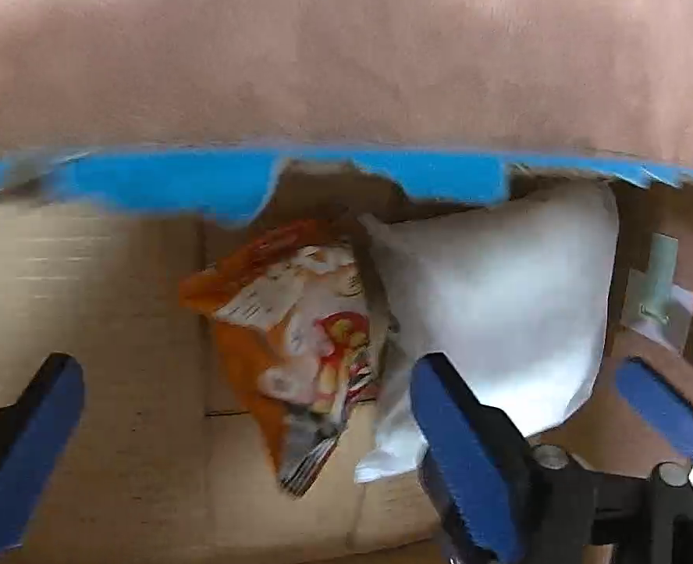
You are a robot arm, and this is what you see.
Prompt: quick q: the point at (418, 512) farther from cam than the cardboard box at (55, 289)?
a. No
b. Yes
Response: b

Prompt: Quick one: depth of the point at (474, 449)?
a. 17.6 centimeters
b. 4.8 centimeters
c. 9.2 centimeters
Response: c

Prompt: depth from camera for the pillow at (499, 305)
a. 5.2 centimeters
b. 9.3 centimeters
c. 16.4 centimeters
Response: c

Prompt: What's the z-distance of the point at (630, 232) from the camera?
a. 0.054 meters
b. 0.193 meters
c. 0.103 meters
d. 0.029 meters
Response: b

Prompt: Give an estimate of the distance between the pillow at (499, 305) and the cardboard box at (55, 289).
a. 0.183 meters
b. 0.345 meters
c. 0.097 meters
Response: a

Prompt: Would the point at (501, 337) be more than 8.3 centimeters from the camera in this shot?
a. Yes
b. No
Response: a

